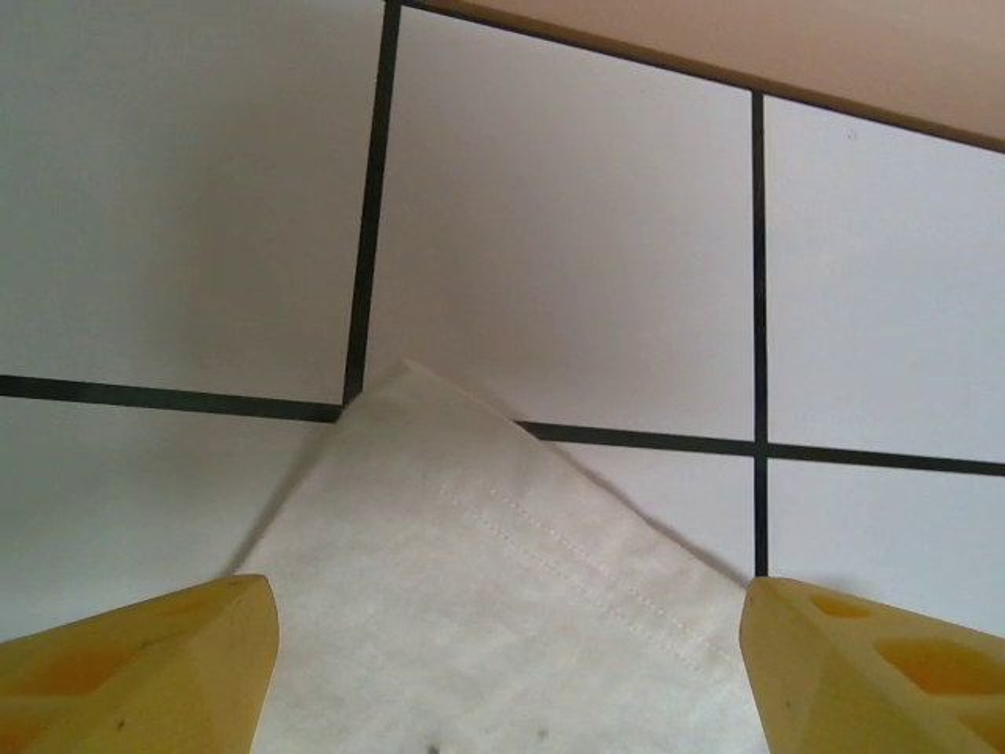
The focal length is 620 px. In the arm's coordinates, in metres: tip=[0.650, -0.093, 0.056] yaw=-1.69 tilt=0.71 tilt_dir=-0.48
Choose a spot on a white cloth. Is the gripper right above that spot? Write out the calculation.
White cloth: at (479, 605)
Where the gripper would land: (454, 577)
Error right in the picture ≈ 0.006 m
Error up in the picture ≈ -0.006 m
Picture right, in the arm's axes = (cos(yaw), sin(yaw)) = (cos(-1.69), sin(-1.69)) = (-0.119, -0.993)
Picture up, in the arm's axes = (-sin(yaw), cos(yaw)) = (0.993, -0.119)
Move = error right × picture right + error up × picture up = 0.006 × (-0.119, -0.993) + (-0.006) × (0.993, -0.119) = (-0.007, -0.005) m
Goal = tip + move = (0.650, -0.093) + (-0.007, -0.005) = (0.643, -0.098) m
Distance to move = √((-0.007)² + (-0.005)²) = 0.009 m
Lined up (within 0.02 m)? 0.009 < 0.02, so yes
